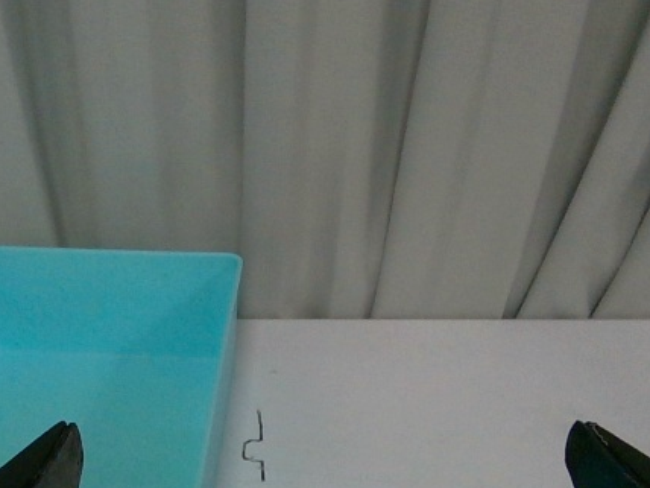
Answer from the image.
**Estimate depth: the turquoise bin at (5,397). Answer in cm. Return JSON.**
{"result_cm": 45.4}

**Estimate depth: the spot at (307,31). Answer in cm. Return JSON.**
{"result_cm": 45.7}

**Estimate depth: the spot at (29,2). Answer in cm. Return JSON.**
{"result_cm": 43.9}

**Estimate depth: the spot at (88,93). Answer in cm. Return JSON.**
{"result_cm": 46.2}

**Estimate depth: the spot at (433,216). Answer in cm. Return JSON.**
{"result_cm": 53.8}

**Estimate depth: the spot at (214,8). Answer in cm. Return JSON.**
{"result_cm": 45.3}

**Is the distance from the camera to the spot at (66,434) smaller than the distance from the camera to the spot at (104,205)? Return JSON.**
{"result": true}

